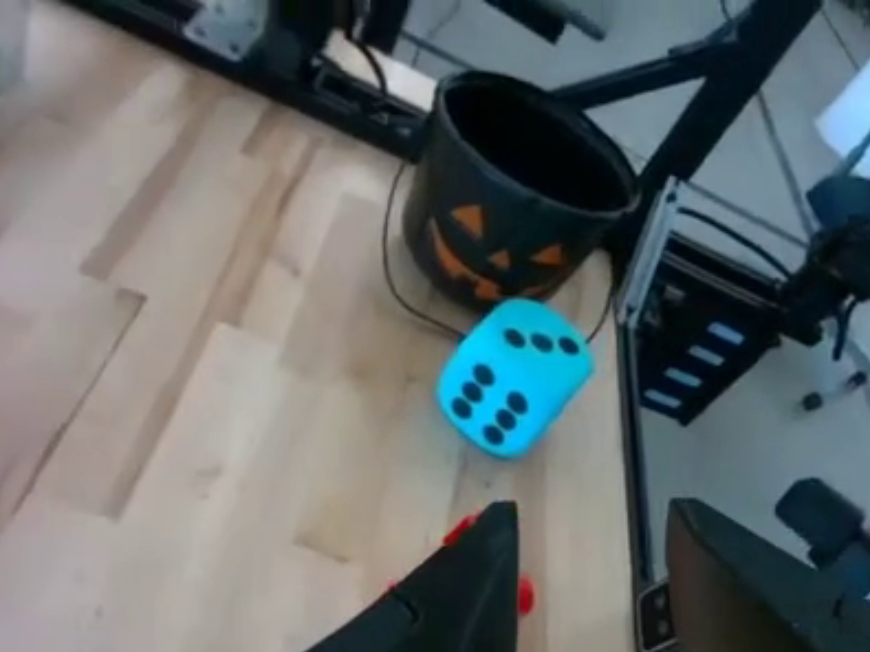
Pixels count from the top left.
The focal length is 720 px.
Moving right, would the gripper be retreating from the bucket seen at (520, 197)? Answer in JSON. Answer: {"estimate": true}
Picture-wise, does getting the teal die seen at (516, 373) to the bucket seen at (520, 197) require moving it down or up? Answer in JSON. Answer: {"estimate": "up"}
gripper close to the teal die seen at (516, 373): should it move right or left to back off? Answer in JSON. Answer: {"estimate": "right"}
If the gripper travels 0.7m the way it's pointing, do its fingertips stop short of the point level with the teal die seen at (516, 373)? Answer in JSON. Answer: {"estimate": false}
